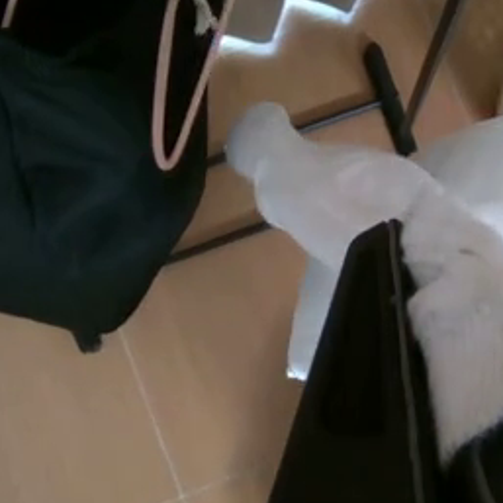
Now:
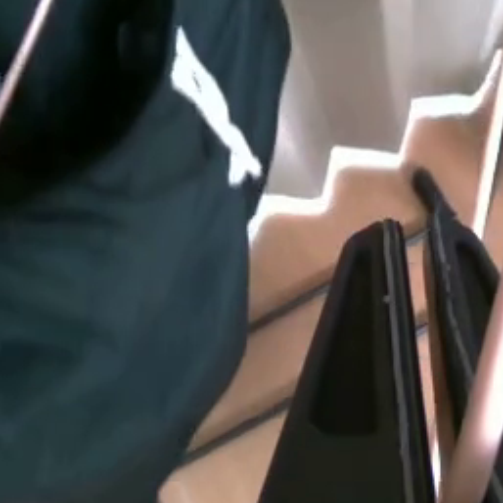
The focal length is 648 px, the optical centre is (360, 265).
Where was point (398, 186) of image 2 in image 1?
[347, 50]
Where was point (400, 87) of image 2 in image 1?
out of view
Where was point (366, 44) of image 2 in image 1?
out of view
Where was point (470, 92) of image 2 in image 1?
out of view
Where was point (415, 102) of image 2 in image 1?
out of view
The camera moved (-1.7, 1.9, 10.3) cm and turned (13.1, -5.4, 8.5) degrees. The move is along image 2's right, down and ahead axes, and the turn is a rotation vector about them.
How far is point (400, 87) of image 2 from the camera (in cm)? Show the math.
Same point in image 1: out of view, so can't triangulate
Depth ~ 107.8 cm
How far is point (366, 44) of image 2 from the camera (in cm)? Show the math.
Same point in image 1: out of view, so can't triangulate
Depth ~ 92.9 cm
